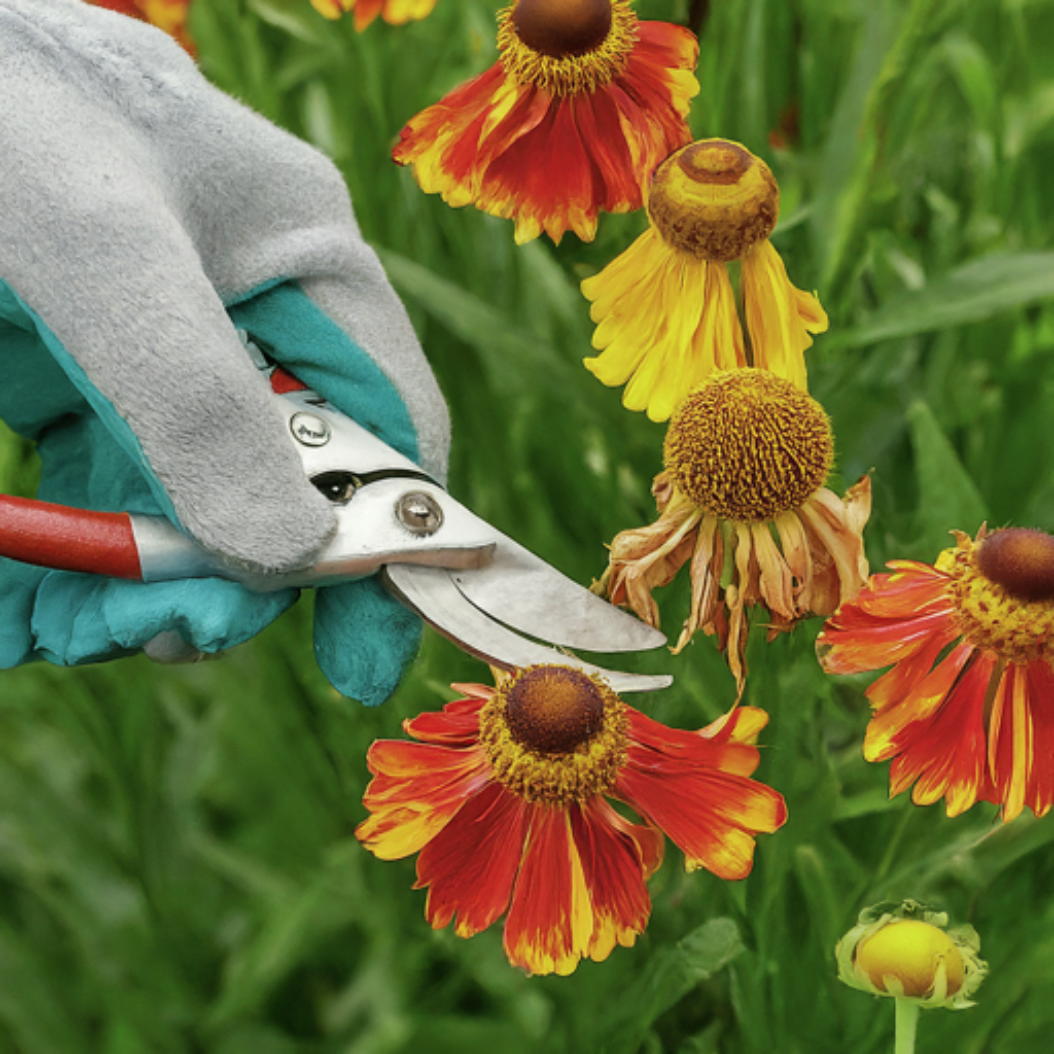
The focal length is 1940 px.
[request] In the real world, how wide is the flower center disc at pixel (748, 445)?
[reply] Around 2.3 cm.
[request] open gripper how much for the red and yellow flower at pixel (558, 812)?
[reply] Around 5.9 cm.
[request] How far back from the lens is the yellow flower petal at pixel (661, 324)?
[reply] Around 29.7 cm.
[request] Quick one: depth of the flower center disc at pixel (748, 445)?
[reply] Around 26.9 cm.
